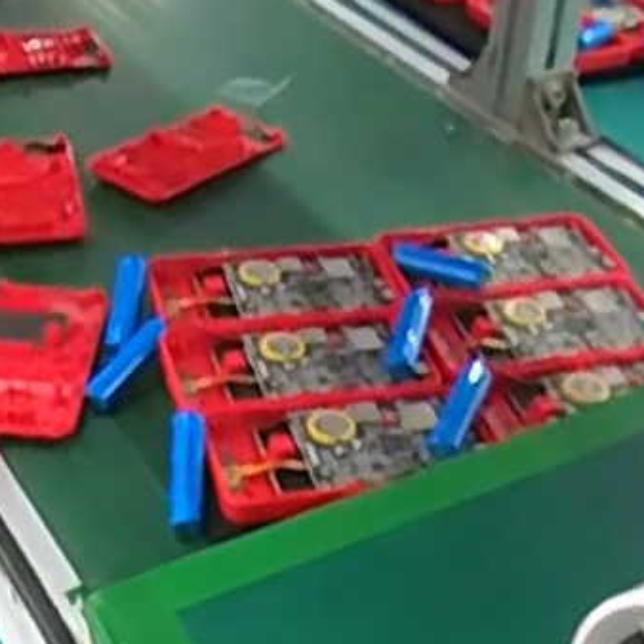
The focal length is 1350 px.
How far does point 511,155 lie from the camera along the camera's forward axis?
2.807ft

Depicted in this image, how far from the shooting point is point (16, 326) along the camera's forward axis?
0.65 metres

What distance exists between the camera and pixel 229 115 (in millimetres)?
829

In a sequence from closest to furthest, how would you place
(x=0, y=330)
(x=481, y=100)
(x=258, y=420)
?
1. (x=258, y=420)
2. (x=0, y=330)
3. (x=481, y=100)

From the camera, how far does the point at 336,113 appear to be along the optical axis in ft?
2.79

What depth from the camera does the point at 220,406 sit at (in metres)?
0.59

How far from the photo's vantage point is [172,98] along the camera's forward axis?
0.86 meters

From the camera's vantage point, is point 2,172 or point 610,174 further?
point 610,174

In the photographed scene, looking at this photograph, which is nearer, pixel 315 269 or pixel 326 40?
pixel 315 269

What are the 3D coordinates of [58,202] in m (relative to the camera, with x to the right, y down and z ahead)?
(-0.143, -0.064, 0.726)

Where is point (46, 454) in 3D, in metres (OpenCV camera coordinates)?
(-0.122, 0.059, 0.592)

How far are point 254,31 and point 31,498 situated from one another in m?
0.46

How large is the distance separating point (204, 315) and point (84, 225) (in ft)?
0.41

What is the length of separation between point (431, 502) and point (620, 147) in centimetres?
48.9

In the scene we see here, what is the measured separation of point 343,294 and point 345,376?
0.06m

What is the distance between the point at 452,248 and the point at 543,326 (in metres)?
0.07

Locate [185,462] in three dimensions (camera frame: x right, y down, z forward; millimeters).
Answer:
(-57, 58, 560)

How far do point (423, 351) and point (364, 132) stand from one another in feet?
0.79

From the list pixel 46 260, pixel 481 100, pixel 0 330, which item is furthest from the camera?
pixel 481 100

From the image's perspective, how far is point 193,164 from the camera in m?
0.78

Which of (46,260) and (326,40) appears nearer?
(46,260)

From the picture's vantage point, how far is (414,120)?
2.786 feet

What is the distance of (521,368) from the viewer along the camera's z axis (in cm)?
63.0
